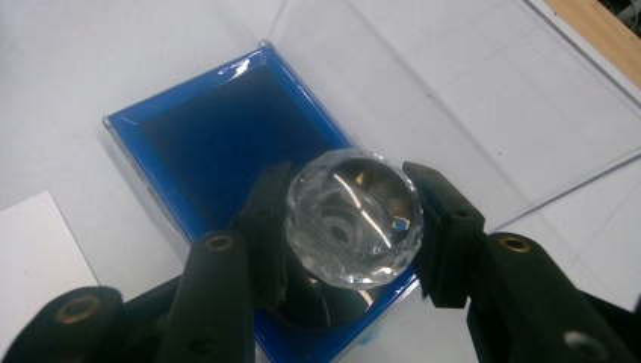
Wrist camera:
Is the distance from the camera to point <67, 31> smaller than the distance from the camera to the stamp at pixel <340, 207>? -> no
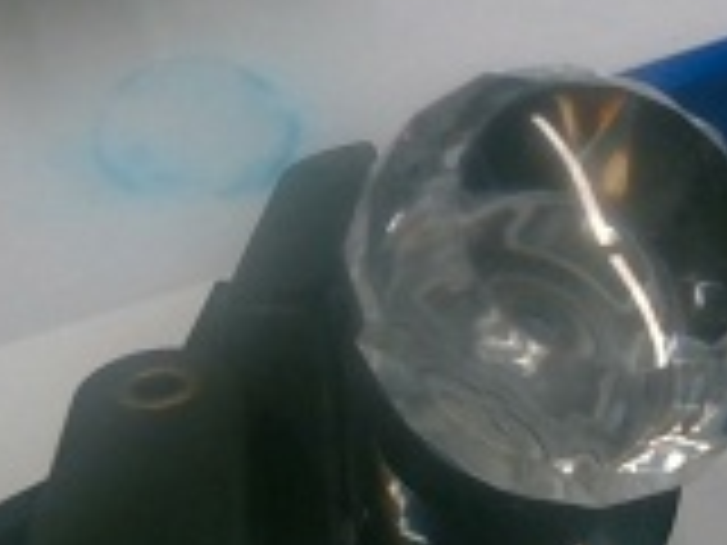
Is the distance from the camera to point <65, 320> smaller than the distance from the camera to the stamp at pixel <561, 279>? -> no
